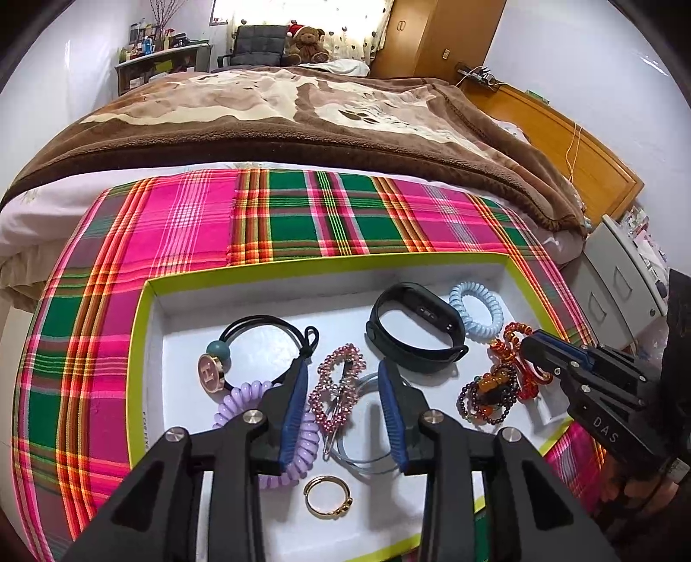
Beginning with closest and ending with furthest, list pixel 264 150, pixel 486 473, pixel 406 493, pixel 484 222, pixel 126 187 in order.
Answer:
pixel 486 473 < pixel 406 493 < pixel 126 187 < pixel 484 222 < pixel 264 150

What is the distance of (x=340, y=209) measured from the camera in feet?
0.774

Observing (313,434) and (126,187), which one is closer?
(313,434)

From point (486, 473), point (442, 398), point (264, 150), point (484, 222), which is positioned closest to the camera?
point (486, 473)

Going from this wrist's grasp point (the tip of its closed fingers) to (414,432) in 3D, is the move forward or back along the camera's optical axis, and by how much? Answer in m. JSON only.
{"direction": "back", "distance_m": 0.058}

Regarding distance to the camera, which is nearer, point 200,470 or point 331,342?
point 200,470

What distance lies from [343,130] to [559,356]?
537mm

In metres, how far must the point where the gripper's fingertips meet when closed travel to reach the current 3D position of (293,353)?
0.030

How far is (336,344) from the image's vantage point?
15.4 cm

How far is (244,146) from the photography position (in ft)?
1.083

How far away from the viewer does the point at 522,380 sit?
0.159m

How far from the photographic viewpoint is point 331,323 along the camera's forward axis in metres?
0.162

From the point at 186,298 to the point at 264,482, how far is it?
10.6cm

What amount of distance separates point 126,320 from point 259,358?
0.096m

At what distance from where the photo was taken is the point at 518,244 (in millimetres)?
282

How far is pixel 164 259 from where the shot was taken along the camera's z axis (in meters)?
0.164

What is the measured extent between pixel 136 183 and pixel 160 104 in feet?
1.768

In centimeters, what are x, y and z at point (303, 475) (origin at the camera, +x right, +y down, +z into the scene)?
(-1.8, 8.4, 10.5)

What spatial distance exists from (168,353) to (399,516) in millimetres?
155

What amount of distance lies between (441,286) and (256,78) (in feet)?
4.086

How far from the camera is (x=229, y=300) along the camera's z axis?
14.5cm

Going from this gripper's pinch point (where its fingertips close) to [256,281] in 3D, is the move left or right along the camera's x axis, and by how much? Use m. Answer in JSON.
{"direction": "left", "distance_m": 0.048}

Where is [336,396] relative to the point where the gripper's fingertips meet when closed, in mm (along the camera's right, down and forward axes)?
(-2, 17, 2)

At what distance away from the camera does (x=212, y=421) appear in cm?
11.3

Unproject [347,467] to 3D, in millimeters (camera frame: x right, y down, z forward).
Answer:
(3, 84, 113)

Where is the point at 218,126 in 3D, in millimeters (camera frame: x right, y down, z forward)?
(-196, -273, 326)

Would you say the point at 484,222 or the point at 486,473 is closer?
the point at 486,473
